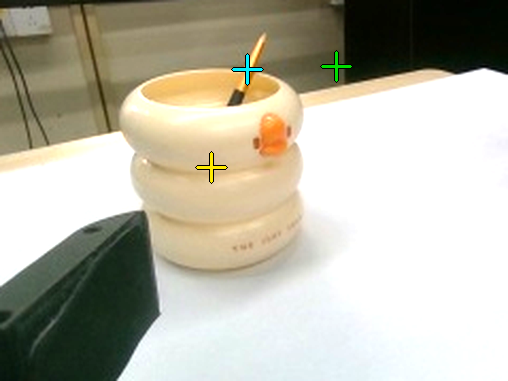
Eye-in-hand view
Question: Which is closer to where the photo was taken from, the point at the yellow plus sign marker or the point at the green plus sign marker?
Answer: the point at the yellow plus sign marker

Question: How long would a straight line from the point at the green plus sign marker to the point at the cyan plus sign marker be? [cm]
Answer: 172.1 centimeters

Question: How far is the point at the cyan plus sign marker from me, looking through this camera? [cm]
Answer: 29.5 centimeters

